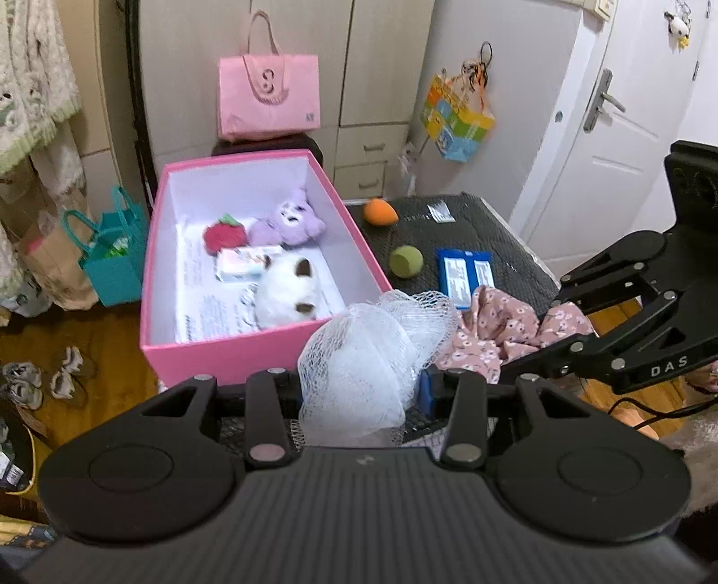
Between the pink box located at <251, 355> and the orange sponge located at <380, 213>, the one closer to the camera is the pink box.
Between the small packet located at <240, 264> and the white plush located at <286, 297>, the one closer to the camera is the white plush.
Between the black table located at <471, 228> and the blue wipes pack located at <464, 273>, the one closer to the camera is the blue wipes pack.
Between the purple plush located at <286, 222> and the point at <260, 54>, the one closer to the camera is the purple plush located at <286, 222>.
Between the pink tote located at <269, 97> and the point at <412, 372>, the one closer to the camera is the point at <412, 372>.
